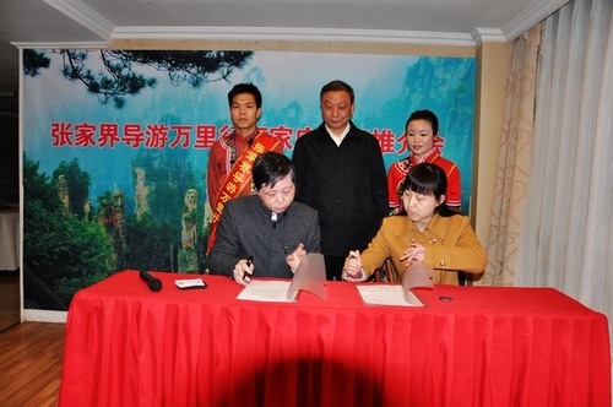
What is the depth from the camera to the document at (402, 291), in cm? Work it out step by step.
Edges: (356, 286), (433, 286)
Physical size across the view ≈ 29.0 cm
Size in pixels = 433 − 356 = 77 px
Focal length ≈ 530 px
Depth = focal length × physical size ÷ size in pixels = 530 × 29.0 ÷ 77 = 199.6 cm
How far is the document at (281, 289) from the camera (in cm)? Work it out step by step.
Edges: (236, 297), (326, 291)
Physical size across the view ≈ 34.8 cm
Size in pixels = √((326 − 236)² + (297 − 291)²) = 90 px
Depth = focal length × physical size ÷ size in pixels = 530 × 34.8 ÷ 90 = 204.9 cm
